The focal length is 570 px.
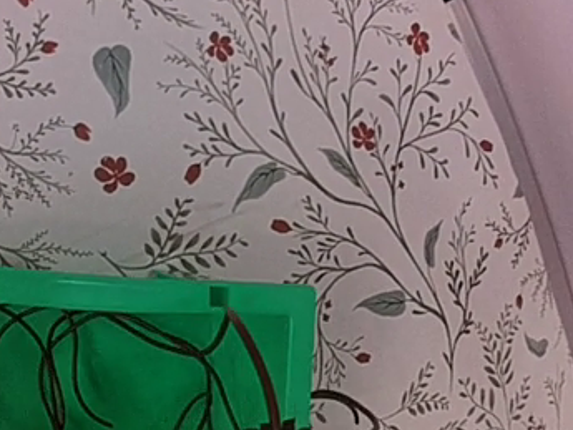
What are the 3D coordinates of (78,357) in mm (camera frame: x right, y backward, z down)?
(-88, -227, 62)

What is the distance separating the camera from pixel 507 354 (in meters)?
0.340

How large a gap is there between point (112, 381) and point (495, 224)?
0.241 meters

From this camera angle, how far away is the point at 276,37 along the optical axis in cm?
27.9

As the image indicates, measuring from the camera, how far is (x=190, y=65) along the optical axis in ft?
0.849

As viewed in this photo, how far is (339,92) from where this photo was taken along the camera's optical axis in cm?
29.4

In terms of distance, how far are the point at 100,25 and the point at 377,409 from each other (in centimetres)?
24.2

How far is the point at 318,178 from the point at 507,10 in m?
0.184

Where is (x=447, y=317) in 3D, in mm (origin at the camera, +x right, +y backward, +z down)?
(94, -319, 61)

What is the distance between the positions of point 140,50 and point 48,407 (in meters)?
0.166

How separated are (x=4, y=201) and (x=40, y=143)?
30 mm

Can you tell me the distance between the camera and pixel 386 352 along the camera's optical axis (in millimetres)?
299

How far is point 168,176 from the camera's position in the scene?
25.2 centimetres

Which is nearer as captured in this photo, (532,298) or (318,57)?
(318,57)

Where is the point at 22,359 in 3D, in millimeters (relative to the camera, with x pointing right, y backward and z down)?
(-110, -216, 63)

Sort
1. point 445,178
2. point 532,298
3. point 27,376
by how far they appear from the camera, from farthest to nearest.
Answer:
point 532,298 > point 445,178 > point 27,376

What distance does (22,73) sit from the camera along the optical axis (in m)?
0.224

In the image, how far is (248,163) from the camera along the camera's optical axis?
27.0 centimetres

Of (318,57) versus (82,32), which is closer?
(82,32)

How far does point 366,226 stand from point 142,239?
11.8 cm

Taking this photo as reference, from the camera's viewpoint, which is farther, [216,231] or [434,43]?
[434,43]

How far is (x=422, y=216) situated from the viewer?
12.35 inches

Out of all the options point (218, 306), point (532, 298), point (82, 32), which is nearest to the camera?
point (218, 306)
